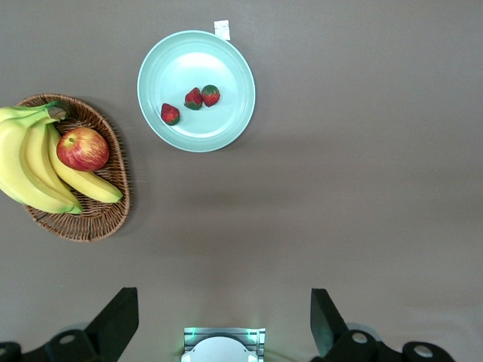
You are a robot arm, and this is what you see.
Q: You're trying to reach the plate at pixel (190, 59). Move left or right?
A: Left.
Q: quick check: the small red strawberry at pixel (210, 93) left or right of the tool tip
A: Left.
Q: Would the plate at pixel (190, 59) remain out ahead of the end effector after it moves 0.2 metres forward? Answer yes or no.
A: Yes.
Q: What forward advance puts the fingertips level with the small red strawberry at pixel (210, 93)? A rough figure will do.
A: ~0.35 metres.
Q: how far up or down should you move the gripper, in its own frame, to line up on the small red strawberry at pixel (210, 93)? A rough figure will do.
A: 0.19 metres up.
